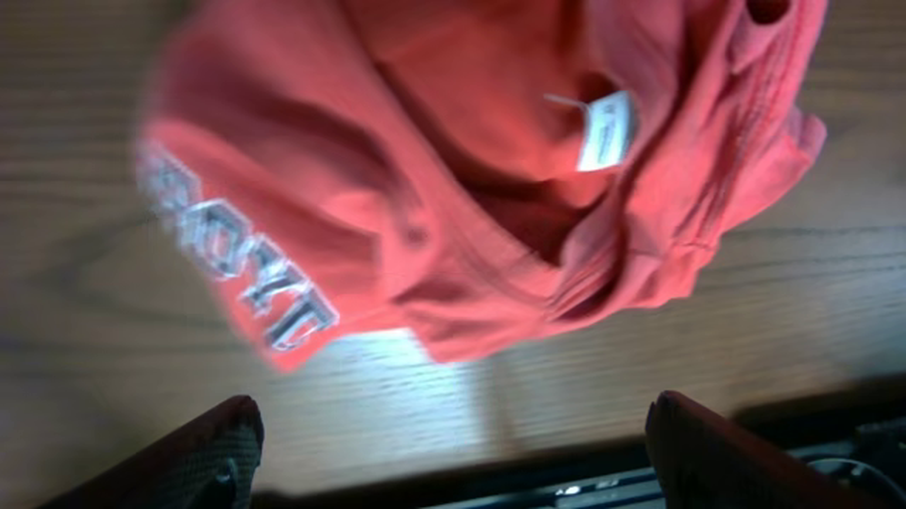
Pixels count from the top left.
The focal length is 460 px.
Is my end effector aligned on the T-shirt at 375,132 inside 36 millimetres?
Nope.

Along the gripper's pointing direction, would the T-shirt at 375,132 lie beyond a 200 millimetres advance?
Nope.

